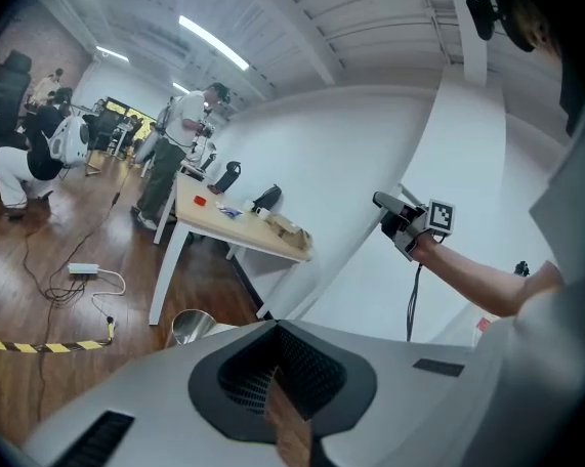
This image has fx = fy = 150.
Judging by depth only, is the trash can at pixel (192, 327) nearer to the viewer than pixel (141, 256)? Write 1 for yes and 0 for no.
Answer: 1
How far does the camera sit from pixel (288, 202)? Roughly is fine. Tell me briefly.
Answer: Maybe 1.6 meters.
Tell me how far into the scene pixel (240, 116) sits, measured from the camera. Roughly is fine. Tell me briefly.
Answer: Somewhere near 3.8 meters.
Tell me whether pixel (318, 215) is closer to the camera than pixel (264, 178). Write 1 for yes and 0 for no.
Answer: 1
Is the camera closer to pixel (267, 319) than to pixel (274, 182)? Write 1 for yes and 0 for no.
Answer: 1
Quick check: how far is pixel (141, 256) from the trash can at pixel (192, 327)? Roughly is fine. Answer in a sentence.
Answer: I get 0.9 meters.
